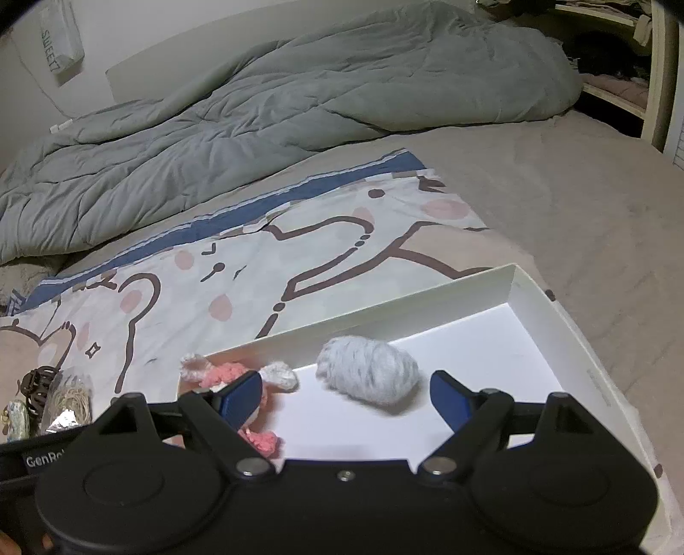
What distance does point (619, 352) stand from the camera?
0.24 m

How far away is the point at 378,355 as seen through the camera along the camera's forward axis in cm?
22.9

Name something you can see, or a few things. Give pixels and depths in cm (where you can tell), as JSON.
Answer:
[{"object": "box", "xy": [552, 312], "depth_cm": 21.9}, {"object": "grey fluffy ball", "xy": [368, 380], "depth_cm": 22.6}, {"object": "doll", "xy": [222, 376]}]

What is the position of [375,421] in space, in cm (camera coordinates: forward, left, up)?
(23.7, -2.1, -9.9)

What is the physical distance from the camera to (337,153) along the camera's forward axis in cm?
60.2

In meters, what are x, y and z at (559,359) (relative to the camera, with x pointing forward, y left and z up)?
(0.217, -0.174, -0.052)

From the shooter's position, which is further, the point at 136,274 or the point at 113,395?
the point at 136,274

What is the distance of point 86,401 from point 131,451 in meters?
0.37

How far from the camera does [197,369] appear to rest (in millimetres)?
244

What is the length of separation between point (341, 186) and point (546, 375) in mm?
373

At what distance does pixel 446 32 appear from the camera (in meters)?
0.69

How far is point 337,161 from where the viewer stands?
0.58 metres

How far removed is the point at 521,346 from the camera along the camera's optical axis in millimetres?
253

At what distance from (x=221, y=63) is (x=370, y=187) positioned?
73.1 centimetres

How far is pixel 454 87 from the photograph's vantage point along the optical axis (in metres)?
0.60

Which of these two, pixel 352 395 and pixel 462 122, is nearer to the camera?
pixel 352 395

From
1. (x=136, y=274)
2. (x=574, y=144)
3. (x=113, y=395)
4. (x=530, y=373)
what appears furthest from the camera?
(x=574, y=144)

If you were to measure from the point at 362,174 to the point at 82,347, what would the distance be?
0.53 m
